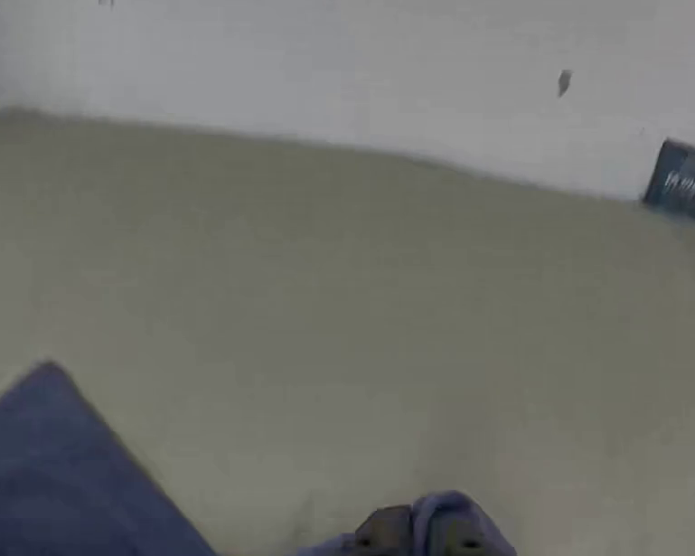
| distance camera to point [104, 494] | 36.7 cm |
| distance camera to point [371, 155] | 100.6 cm |
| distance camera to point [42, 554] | 31.2 cm |
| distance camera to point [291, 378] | 50.5 cm |
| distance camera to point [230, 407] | 47.1 cm |
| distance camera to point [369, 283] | 64.6 cm |
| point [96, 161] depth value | 96.8 cm |
